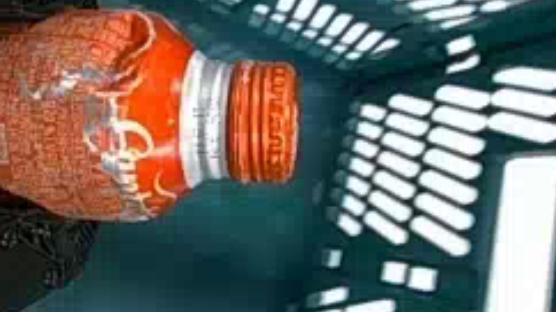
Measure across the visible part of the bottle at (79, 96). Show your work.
Actual size ≈ 6.1 cm
Edge pixels: (79, 10), (79, 219)
Apparent size = 219 - 10 = 209 px
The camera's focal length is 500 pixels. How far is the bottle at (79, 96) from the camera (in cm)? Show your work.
Distance = focal length * actual size / apparent size = 500 * 6.1 / 209 = 14.6 cm
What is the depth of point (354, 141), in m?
0.372
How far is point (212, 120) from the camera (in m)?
0.137
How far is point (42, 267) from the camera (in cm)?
14.4
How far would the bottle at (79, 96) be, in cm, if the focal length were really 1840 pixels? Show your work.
Distance = focal length * actual size / apparent size = 1840 * 6.1 / 209 = 53.7 cm
